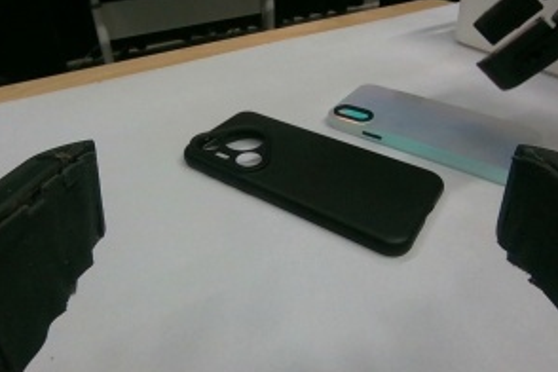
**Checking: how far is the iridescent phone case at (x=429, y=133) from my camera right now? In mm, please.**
I'd say 307 mm.

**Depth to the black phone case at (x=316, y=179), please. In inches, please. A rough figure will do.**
Roughly 10 in from the viewpoint.

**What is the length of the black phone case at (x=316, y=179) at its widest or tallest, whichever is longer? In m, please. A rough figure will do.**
Probably 0.16 m.

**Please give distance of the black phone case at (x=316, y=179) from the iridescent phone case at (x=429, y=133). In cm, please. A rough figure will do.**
roughly 11 cm

